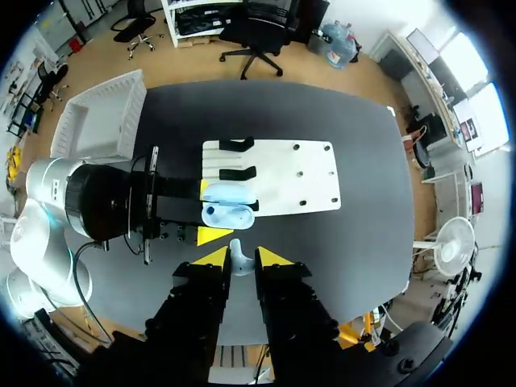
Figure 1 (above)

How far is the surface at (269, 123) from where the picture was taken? 37.1 centimeters
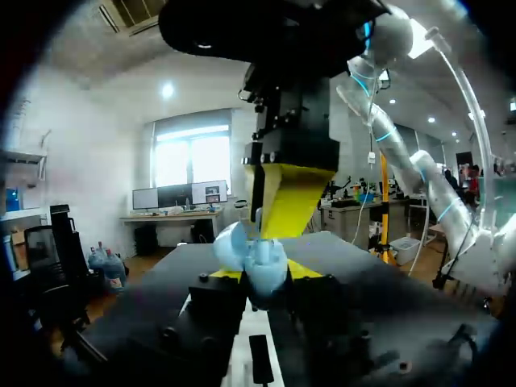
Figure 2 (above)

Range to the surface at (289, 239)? 68.7 centimeters
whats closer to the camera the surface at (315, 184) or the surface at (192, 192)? The surface at (315, 184)
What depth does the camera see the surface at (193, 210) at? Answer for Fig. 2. 228.8 centimeters
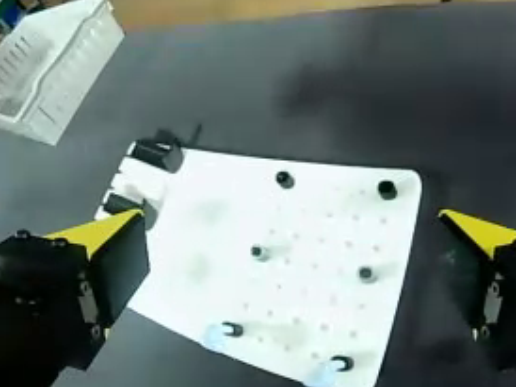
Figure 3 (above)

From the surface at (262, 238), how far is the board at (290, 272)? 3.7 centimeters
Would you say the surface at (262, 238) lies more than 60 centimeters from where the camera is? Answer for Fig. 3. No
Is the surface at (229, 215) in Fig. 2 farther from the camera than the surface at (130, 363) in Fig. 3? Yes
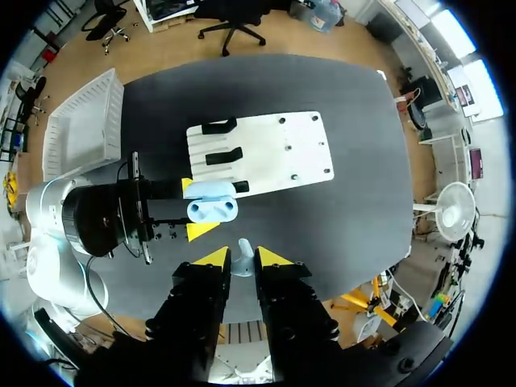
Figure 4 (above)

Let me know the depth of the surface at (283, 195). 34.3 centimeters
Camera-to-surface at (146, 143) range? 32.2 centimeters
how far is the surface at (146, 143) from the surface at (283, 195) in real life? 31.9 centimeters
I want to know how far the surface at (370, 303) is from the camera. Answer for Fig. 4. 60.6 centimeters
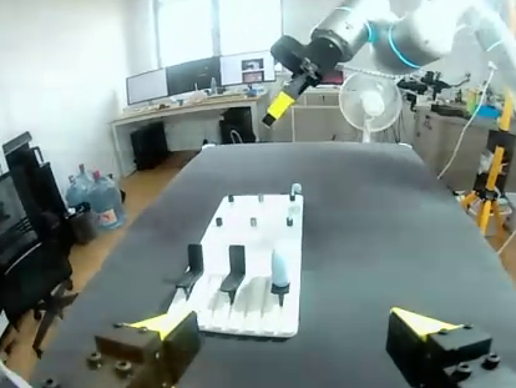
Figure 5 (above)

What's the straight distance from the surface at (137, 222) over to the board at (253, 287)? 31.4 centimeters
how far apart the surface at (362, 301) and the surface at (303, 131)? 235.4 centimeters
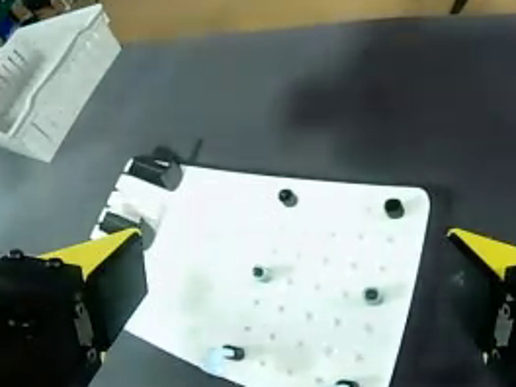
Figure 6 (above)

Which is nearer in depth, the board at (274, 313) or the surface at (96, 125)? The board at (274, 313)
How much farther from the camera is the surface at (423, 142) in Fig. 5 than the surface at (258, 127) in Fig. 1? 114.3 centimeters
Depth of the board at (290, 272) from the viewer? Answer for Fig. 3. 27.8 centimeters
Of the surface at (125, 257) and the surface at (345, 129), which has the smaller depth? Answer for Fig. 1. The surface at (125, 257)
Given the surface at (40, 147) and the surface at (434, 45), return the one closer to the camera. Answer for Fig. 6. The surface at (434, 45)
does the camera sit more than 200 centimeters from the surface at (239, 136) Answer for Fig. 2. Yes
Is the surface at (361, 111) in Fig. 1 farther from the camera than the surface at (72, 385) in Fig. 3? Yes
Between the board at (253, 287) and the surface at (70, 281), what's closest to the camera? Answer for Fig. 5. The board at (253, 287)
